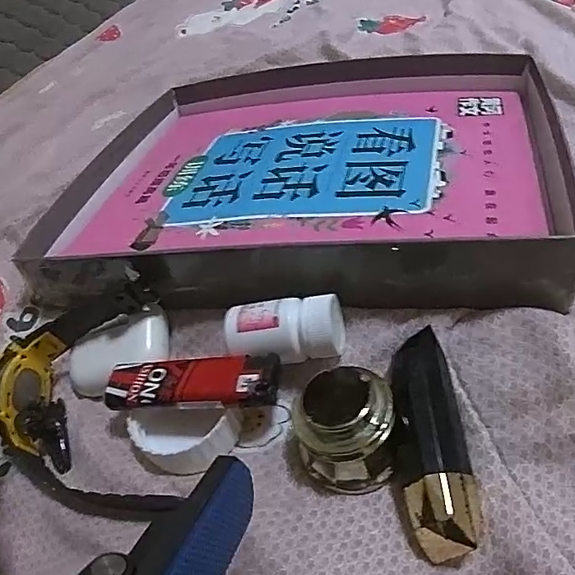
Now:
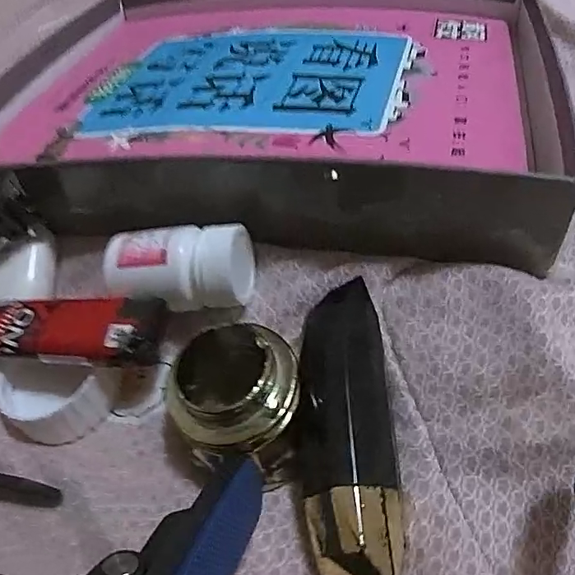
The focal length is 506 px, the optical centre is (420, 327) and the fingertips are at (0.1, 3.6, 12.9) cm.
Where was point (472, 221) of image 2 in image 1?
[508, 276]
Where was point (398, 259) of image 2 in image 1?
[454, 310]
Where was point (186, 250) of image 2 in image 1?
[293, 316]
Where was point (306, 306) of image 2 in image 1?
[389, 352]
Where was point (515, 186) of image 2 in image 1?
[538, 246]
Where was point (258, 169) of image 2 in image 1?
[337, 251]
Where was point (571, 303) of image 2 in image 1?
out of view
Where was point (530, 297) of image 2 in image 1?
[556, 328]
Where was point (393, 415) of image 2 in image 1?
[463, 425]
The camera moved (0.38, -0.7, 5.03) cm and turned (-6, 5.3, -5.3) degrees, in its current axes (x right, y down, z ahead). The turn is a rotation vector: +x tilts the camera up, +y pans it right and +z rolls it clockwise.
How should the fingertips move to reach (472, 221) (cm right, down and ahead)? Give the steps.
Same point in image 1: (508, 276)
Lens distortion: small
Corrected for the turn = (508, 276) rotated by (6, -5.3, 5.3) degrees = (468, 229)
Shift in y = 229 - 221 = 8 px, too small to triangulate
Depth by eye ≈ 15.2 cm
Right of the camera = (x - centre x) × depth / focal length = (472 - 420) × 15.2 / 506 = 1.6 cm
Down from the camera = (y - centre y) × depth / focal length = (221 - 327) × 15.2 / 506 = -3.2 cm
From the fingertips = (right, down, depth) - fingertips = (1.6, -3.2, 15.2) - (0.1, 3.6, 12.9) = (1.5, -6.8, 2.3) cm
Is that point where the fingertips would close? no
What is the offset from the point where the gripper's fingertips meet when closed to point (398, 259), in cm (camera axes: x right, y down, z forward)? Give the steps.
Same point in image 1: (454, 310)
Lens distortion: too large to triangulate
Depth by eye ≈ 16.3 cm
Right of the camera = (x - centre x) × depth / focal length = (398 - 420) × 16.3 / 506 = -0.7 cm
Down from the camera = (y - centre y) × depth / focal length = (259 - 327) × 16.3 / 506 = -2.2 cm
From the fingertips = (right, down, depth) - fingertips = (-0.7, -2.2, 16.3) - (0.1, 3.6, 12.9) = (-0.8, -5.8, 3.4) cm
Is that point where the fingertips would close? no
